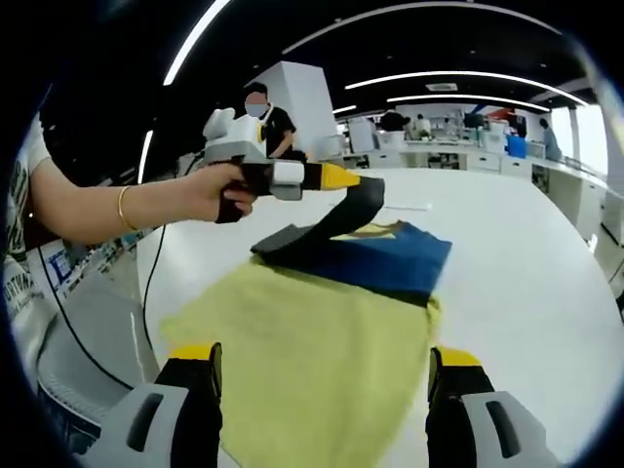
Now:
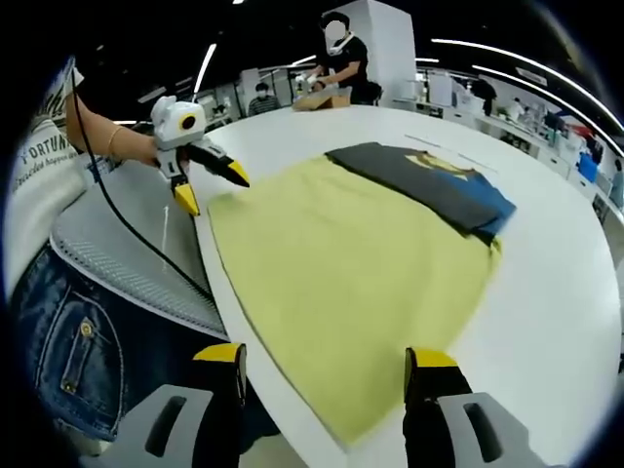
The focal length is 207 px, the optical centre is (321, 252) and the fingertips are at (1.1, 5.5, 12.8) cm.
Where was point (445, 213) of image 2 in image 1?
[375, 286]
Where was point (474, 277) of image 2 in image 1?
[413, 348]
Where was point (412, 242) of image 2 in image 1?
[343, 334]
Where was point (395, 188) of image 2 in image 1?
[322, 275]
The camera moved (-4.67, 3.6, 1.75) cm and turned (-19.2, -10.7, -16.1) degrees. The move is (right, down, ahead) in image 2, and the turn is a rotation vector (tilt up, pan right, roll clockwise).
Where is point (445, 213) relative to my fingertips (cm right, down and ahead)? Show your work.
In image 1: (375, 286)
Lens distortion: too large to triangulate
Depth ≈ 22.1 cm
Right of the camera ≈ 15.2 cm
Down from the camera ≈ -4.8 cm
From the fingertips = (right, down, depth) - fingertips = (15.2, -4.8, 22.1) - (1.1, 5.5, 12.8) = (14.1, -10.3, 9.3) cm
If I closed now, would that point be between the fingertips? no
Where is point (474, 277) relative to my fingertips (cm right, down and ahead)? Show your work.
In image 1: (413, 348)
Lens distortion: too large to triangulate
Depth ≈ 15.7 cm
Right of the camera ≈ 14.4 cm
Down from the camera ≈ 2.4 cm
From the fingertips = (right, down, depth) - fingertips = (14.4, 2.4, 15.7) - (1.1, 5.5, 12.8) = (13.3, -3.1, 2.9) cm
If I closed now, would that point be between the fingertips? no
